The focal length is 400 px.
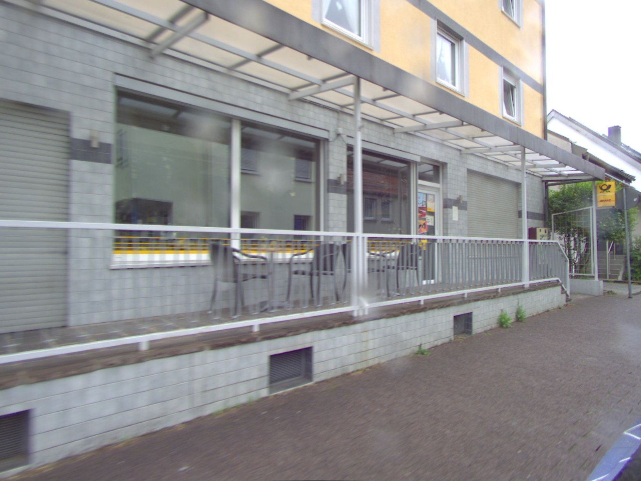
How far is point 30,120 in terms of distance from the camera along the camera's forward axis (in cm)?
375

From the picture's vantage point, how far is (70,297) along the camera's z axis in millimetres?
3909

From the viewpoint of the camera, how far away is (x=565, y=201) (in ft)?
39.0

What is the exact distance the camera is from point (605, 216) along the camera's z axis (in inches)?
442

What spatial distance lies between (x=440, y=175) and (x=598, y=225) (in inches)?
230

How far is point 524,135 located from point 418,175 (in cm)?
427

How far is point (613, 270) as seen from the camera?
15853 millimetres

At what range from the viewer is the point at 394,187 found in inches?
326

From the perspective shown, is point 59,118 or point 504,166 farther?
point 504,166

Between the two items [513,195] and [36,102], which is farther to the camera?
[513,195]

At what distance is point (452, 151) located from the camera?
341 inches

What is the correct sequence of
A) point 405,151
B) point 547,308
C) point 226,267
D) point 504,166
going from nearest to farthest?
point 226,267 < point 405,151 < point 547,308 < point 504,166

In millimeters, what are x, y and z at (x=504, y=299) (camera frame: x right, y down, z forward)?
(3175, 984, 6914)

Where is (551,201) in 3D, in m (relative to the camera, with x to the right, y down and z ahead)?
(7.05, -1.16, 12.20)

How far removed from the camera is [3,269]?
3.59 metres

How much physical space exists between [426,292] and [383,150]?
2.53 m

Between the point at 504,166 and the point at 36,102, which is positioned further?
the point at 504,166

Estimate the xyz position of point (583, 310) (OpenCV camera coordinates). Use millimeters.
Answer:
(5533, 1405, 8413)

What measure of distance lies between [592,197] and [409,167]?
22.5ft

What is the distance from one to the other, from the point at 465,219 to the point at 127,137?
703 cm

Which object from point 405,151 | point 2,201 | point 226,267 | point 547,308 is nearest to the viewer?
point 2,201

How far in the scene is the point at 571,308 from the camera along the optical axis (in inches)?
335

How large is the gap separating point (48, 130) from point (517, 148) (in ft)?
25.9
